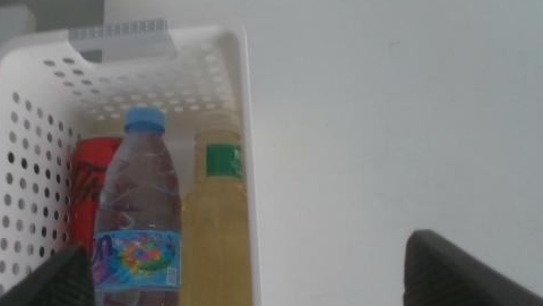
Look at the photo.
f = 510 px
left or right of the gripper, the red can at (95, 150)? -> left
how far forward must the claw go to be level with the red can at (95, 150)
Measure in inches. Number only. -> 12
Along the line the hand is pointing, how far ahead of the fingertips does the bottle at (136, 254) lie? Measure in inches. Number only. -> 7
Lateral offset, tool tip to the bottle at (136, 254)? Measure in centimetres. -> 7 to the left
